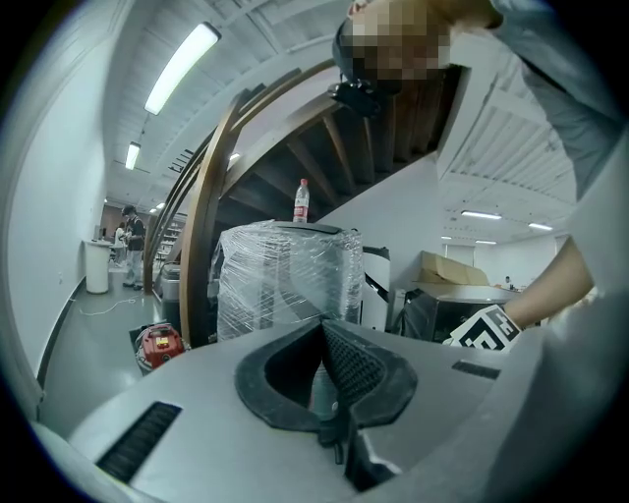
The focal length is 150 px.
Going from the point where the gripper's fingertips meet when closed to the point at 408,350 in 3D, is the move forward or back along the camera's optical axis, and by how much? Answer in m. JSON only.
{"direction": "back", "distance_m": 0.048}

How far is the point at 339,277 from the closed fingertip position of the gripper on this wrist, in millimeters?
421

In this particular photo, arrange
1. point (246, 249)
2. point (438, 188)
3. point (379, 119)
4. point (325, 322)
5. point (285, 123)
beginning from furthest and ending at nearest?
1. point (438, 188)
2. point (379, 119)
3. point (285, 123)
4. point (246, 249)
5. point (325, 322)

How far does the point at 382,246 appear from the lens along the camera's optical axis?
1.67m

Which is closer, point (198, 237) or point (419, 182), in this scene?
point (198, 237)

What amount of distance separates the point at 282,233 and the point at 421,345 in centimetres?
52.3

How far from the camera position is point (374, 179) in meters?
1.68

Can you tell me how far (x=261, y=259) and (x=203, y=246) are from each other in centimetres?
63.3

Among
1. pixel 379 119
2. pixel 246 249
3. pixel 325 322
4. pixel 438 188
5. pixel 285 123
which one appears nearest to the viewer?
pixel 325 322

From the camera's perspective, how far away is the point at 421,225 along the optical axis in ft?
5.05

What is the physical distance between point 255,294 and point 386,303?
113.0 cm

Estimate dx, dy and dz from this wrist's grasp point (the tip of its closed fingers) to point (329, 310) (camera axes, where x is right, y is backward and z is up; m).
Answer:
(0.035, -0.391, -0.162)

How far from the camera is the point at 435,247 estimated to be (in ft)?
4.86

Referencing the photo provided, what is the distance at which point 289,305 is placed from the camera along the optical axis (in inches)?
19.69

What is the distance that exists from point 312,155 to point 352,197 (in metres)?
0.85

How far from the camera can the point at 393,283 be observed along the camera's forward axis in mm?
1620

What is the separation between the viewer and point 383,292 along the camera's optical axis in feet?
3.93

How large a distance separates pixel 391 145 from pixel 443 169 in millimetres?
1177

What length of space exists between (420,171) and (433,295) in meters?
1.84

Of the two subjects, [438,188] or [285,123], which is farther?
[438,188]

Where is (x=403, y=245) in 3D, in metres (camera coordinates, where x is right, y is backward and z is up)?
(1.005, -1.599, 0.058)

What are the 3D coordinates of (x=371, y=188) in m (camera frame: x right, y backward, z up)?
(0.667, -1.719, 0.777)

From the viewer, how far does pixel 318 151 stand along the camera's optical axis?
1.05m

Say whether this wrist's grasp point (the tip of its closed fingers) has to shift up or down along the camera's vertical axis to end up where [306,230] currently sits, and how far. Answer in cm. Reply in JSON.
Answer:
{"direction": "up", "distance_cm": 12.6}

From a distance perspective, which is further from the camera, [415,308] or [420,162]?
[420,162]

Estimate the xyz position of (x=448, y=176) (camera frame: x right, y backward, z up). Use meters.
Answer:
(2.253, -1.899, 1.272)

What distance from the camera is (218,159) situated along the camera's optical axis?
2.744 feet
